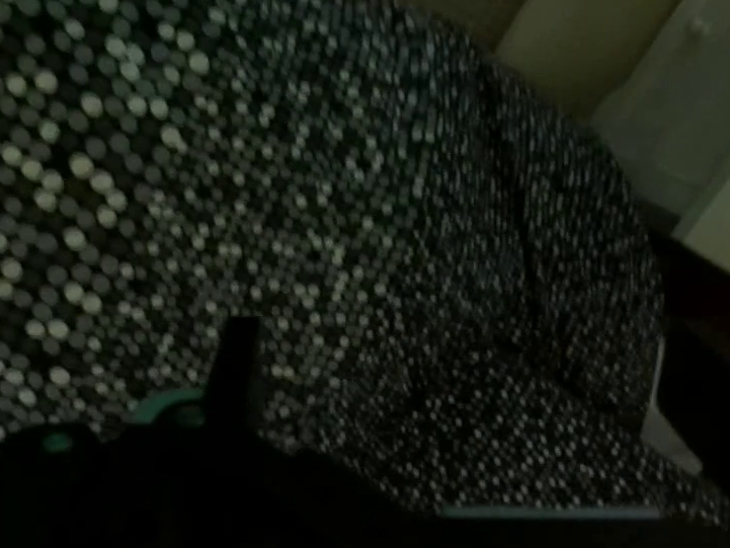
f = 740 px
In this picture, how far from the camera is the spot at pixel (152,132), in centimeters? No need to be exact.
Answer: I'd estimate 48 centimeters.
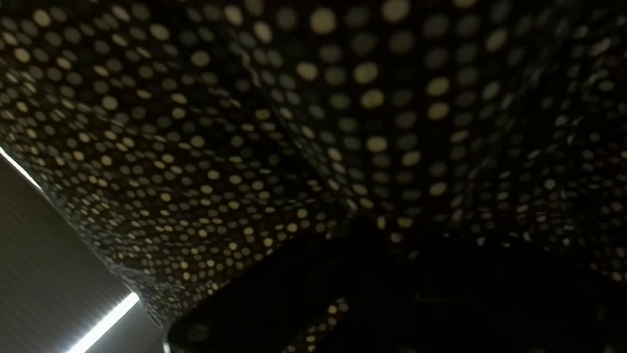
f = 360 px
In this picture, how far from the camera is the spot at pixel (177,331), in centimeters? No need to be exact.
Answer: I'd estimate 8 centimeters.
